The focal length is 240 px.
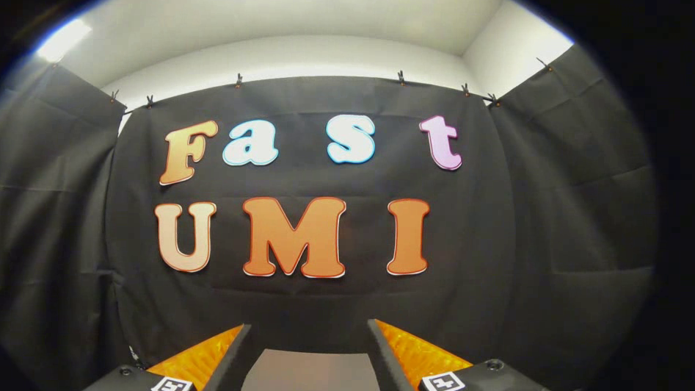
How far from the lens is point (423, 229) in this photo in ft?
2.899

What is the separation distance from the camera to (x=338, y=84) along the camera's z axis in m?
1.013

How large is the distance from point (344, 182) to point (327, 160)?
0.121 m

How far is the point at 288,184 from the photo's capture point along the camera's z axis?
2.864 ft

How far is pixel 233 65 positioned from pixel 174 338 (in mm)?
1678

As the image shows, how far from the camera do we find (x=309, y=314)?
0.771 meters

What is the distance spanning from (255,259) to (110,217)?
0.789m

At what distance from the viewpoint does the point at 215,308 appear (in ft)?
2.399

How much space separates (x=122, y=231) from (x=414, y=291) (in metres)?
1.345

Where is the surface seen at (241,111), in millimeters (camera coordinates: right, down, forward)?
(-458, -458, 939)

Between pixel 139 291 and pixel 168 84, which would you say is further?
pixel 168 84

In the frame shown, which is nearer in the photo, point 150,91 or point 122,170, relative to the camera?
point 122,170

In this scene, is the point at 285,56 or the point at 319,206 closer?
the point at 319,206

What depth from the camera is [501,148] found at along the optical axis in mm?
974

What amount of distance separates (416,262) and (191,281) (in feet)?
2.998

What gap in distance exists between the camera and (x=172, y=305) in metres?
0.705

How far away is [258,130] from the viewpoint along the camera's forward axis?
0.920 m

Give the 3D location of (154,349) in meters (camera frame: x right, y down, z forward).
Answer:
(-0.929, 0.848, 0.601)

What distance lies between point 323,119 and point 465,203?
719 mm

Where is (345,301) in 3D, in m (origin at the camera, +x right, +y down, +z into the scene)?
(0.003, 0.448, 0.797)

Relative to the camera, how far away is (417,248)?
865 millimetres
